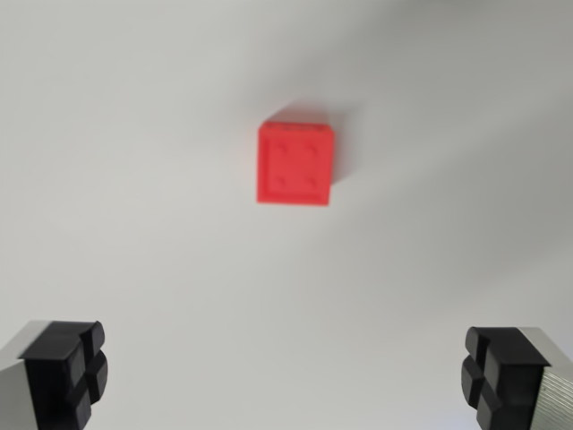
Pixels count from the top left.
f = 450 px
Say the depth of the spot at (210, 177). Approx. 38 cm
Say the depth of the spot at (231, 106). Approx. 36 cm
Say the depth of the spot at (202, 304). Approx. 42 cm
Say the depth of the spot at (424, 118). Approx. 36 cm
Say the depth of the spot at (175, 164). Approx. 38 cm
